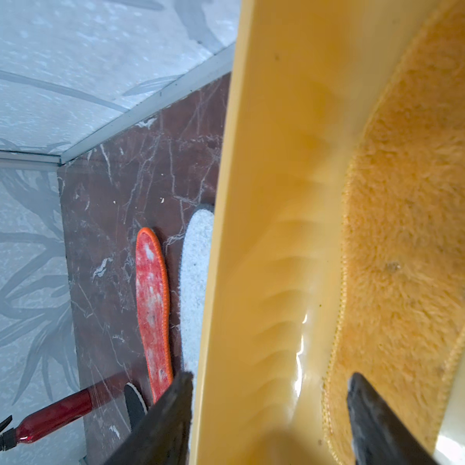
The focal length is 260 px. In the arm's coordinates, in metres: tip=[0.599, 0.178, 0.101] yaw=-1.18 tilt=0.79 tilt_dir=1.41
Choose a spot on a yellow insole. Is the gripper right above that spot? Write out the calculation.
Yellow insole: at (460, 162)
Going straight down, the gripper lands at: (348, 323)
Offset right in the picture: about 0.047 m
Offset up in the picture: about 0.077 m
Picture right, in the arm's axes = (cos(yaw), sin(yaw)) = (cos(-1.18), sin(-1.18)) = (0.381, -0.925)
Picture up, in the arm's axes = (-sin(yaw), cos(yaw)) = (0.925, 0.381)
Move = offset right * picture right + offset up * picture up = 0.047 * (0.381, -0.925) + 0.077 * (0.925, 0.381) = (0.089, -0.014) m
New position = tip + move = (0.599, 0.178) + (0.089, -0.014) = (0.688, 0.164) m
Length of the move = sqrt(0.089^2 + (-0.014)^2) = 0.090 m
Lined up (within 0.02 m)? 0.090 >= 0.02, so no
